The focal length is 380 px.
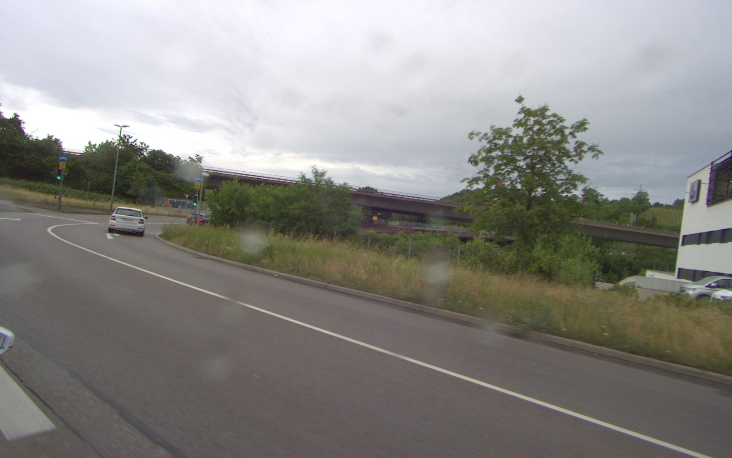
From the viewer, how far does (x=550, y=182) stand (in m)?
10.1

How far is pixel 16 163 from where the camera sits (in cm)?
5255

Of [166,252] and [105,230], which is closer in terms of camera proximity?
[166,252]

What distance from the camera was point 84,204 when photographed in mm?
41282

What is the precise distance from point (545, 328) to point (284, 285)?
6.41 meters

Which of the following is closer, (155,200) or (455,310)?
(455,310)

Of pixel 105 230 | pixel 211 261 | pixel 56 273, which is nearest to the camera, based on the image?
pixel 56 273

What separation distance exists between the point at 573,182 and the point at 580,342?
4282 mm

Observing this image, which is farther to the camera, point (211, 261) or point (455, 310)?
point (211, 261)

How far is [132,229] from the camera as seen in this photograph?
20.2 m

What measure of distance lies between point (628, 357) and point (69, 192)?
198ft

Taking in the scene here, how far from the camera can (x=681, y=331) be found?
24.0ft

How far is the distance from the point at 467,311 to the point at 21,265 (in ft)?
31.1

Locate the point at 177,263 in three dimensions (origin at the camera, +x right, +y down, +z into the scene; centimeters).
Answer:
(-577, 72, 1138)

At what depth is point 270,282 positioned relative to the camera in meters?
10.4

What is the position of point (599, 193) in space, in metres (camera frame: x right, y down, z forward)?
(6.65, -1.27, 10.78)

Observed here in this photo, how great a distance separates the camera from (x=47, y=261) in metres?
8.40

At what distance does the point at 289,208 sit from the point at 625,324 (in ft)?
64.6

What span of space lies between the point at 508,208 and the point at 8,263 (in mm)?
12049

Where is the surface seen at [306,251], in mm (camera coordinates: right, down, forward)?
(-2202, 413, 13498)

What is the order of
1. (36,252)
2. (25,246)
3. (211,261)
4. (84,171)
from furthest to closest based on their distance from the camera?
(84,171), (211,261), (25,246), (36,252)

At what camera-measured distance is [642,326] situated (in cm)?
790

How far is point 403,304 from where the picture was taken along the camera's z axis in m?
9.26
